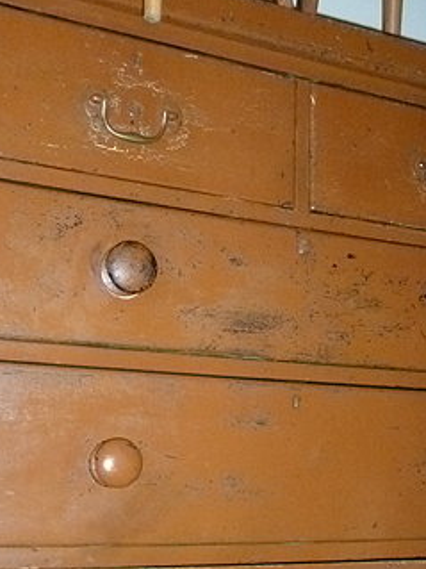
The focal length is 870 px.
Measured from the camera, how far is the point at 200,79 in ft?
4.00

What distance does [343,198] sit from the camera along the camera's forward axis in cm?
128

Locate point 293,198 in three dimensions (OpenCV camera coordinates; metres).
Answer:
(0.11, -0.12, 1.24)

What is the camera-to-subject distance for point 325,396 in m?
1.21

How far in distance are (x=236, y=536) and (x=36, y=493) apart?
0.27 m

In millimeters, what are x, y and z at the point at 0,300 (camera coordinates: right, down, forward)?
(-253, 21, 1062)

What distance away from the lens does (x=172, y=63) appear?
3.95ft

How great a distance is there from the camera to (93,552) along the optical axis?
105 centimetres

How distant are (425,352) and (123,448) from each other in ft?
1.61

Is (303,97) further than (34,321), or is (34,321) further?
(303,97)

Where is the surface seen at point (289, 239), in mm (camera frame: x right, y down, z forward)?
(108, -61, 1232)

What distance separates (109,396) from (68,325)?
102 millimetres

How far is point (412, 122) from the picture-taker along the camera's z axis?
1350 mm

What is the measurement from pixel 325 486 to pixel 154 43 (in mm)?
638

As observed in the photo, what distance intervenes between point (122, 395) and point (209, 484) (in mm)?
166

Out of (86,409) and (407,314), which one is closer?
(86,409)

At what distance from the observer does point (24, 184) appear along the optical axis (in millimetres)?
1100

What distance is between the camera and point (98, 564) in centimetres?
105

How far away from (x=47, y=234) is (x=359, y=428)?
51 centimetres

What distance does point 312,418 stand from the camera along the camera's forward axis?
1.20 meters
